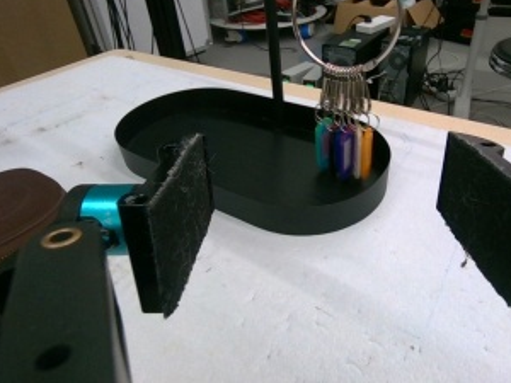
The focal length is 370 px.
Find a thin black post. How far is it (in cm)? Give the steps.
Pixel: (162, 12)
Edge pixels: (150, 19), (176, 14)
Apparent size = √((176 - 150)² + (19 - 14)²) = 26 px
Actual size ≈ 10.0 cm
Depth = focal length × actual size / apparent size = 370 × 10.0 / 26 = 142.3 cm
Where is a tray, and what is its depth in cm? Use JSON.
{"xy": [275, 191], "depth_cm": 33.5}
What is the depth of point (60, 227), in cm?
7.1
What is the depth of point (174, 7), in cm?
138.7
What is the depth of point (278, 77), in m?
0.386
